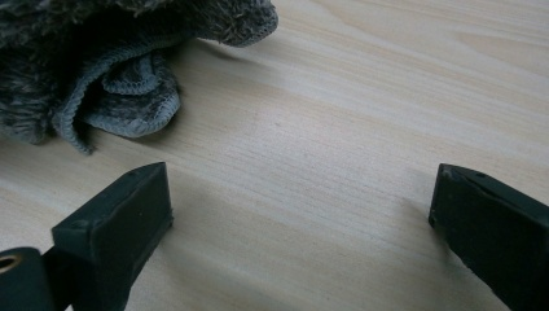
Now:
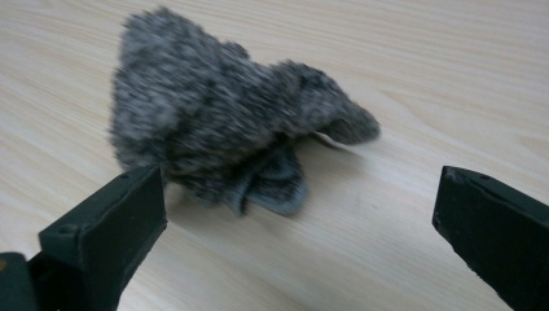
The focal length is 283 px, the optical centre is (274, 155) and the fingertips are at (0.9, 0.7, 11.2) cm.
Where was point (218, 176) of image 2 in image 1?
[29, 89]
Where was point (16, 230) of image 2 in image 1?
out of view
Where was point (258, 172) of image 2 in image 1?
[100, 83]
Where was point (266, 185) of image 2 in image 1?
[119, 105]
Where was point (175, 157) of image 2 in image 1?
out of view
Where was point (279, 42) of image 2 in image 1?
out of view
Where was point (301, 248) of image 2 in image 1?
[172, 186]
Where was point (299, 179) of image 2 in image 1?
[168, 92]
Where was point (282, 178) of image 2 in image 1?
[143, 91]
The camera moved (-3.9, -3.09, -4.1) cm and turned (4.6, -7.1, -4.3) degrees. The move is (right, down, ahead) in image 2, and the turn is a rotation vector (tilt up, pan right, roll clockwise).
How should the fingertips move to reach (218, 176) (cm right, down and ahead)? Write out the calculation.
In image 1: (29, 89)
Lens distortion: small
Without the rotation = (29, 89) rotated by (-4.6, 7.1, 4.3) degrees = (92, 102)
Parallax in x = 92 - 218 = -126 px
Pixels from centre = 92 - 274 = -182 px
Depth = (focal length * move right - pixels from centre * move ahead) / parallax = (283 * (-3.9) - (-182) * (-4.1)) / (-126) = (-1103.7 - 746.2) / (-126) = -1849.9 / (-126) = 14.7 cm
Right of the camera = (x - centre x) * depth / focal length = (218 - 274) * 14.7 / 283 = -2.9 cm
Down from the camera = (y - centre y) * depth / focal length = (176 - 155) * 14.7 / 283 = 1.1 cm
Offset = (right, down, depth) - fingertips = (-2.9, 1.1, 14.7) - (0.9, 0.7, 11.2) = (-3.8, 0.4, 3.5) cm
Would the fingertips close on that exact spot? no
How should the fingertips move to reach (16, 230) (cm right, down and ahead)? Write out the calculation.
In image 1: out of view, so can't triangulate
Estimated depth ~ 16.4 cm
Right of the camera ~ -15.1 cm
Down from the camera ~ 4.4 cm
Offset = (right, down, depth) - fingertips = (-15.1, 4.4, 16.4) - (0.9, 0.7, 11.2) = (-16.0, 3.7, 5.2) cm
Would the fingertips close on that exact spot? no
